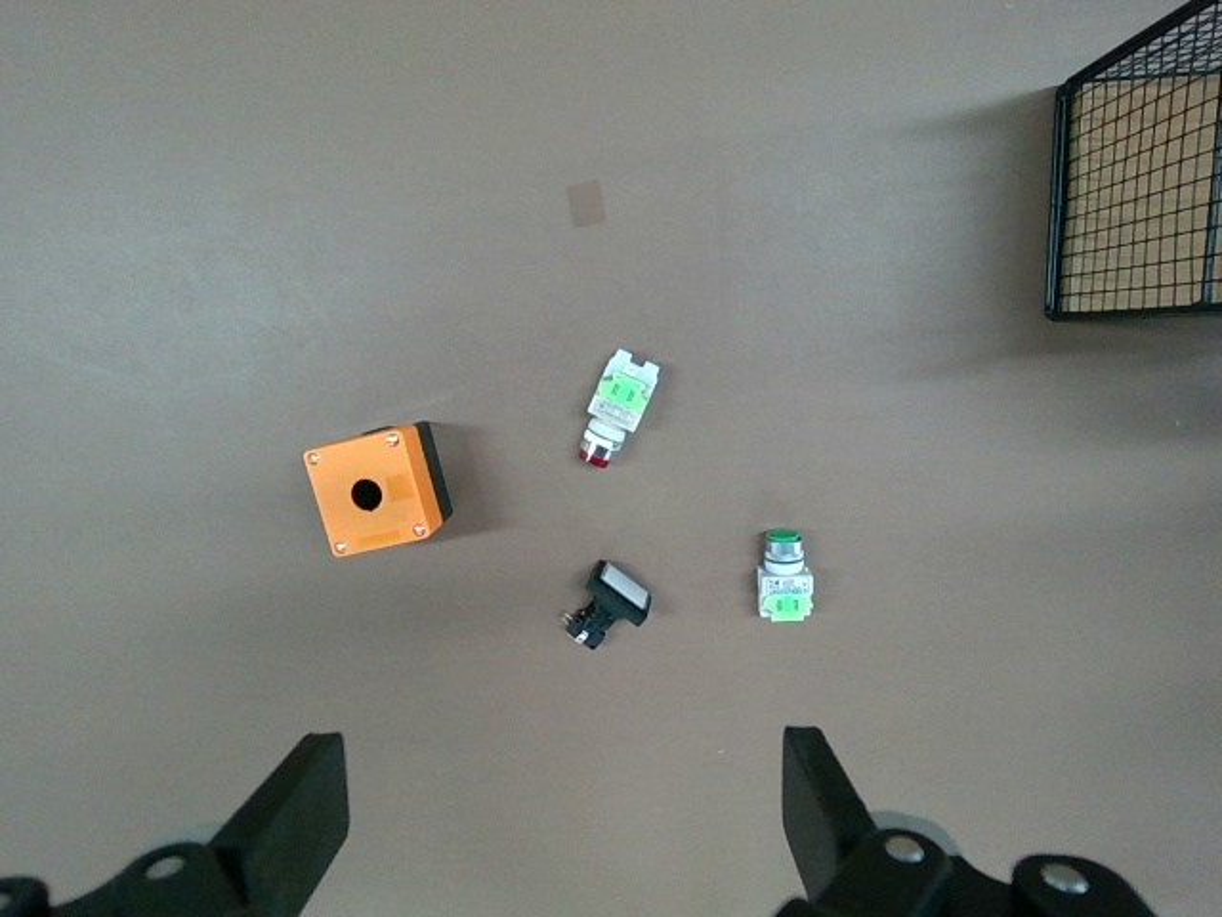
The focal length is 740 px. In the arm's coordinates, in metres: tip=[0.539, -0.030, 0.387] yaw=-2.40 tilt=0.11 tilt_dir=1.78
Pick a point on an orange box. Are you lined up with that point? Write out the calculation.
Orange box: at (379, 486)
Going straight down, the gripper lands at: (632, 452)
Offset right in the image ~ -0.171 m
Offset up in the image ~ -0.010 m
Image right, in the arm's axes = (cos(yaw), sin(yaw)) = (cos(-2.40), sin(-2.40)) = (-0.737, -0.675)
Image up, in the arm's axes = (-sin(yaw), cos(yaw)) = (0.675, -0.737)
Move = offset right * image right + offset up * image up = -0.171 * (-0.737, -0.675) + (-0.010) * (0.675, -0.737) = (0.119, 0.123) m
Goal = tip + move = (0.539, -0.030) + (0.119, 0.123) = (0.658, 0.093) m
Length of the move = sqrt(0.119**2 + 0.123**2) = 0.171 m
Lined up (within 0.02 m)? 0.171 >= 0.02, so no
